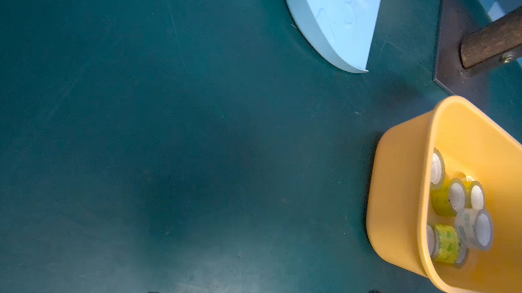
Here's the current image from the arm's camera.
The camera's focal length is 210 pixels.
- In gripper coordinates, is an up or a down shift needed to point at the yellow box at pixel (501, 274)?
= down
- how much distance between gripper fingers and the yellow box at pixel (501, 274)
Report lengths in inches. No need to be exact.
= 13
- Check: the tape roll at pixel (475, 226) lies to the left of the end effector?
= no
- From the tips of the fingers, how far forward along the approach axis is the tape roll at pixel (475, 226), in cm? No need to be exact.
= 12
